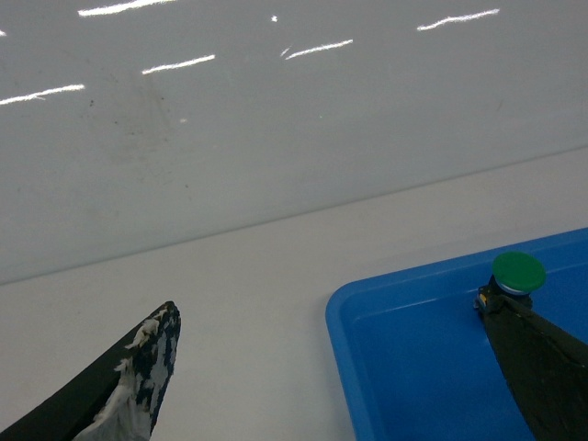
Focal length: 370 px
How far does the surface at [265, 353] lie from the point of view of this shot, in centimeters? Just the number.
36
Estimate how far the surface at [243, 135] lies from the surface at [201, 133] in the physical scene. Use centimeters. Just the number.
5
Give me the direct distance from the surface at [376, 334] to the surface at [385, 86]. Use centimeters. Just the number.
29
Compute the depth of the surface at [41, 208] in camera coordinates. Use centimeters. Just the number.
45
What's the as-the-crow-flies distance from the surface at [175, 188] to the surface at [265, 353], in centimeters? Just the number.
24
